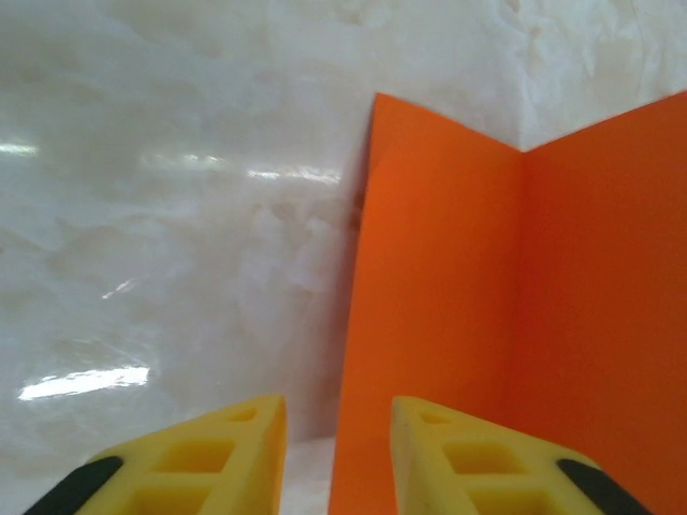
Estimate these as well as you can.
the paper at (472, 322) horizontal side vs hand: right
the paper forward offset from the gripper tips along the gripper's axis: 9.0 centimetres
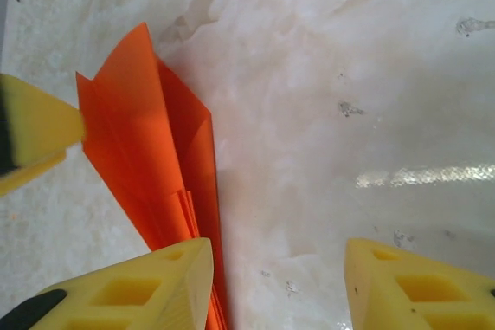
the paper plane at (147, 148) horizontal side vs hand: left
the paper plane at (147, 148) forward offset from the gripper tips along the gripper's axis: 9.1 centimetres
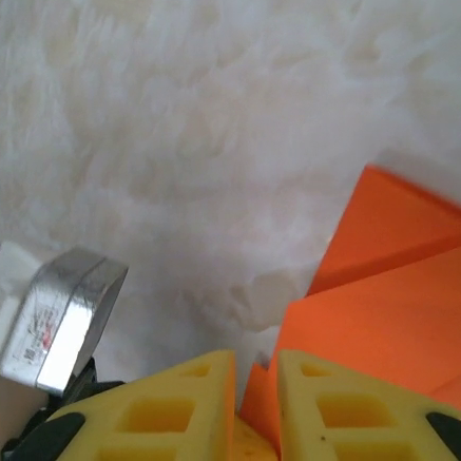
the silver block at (59, 318) horizontal side vs hand: left
the silver block at (59, 318) forward offset from the gripper tips along the gripper's axis: 3.5 centimetres
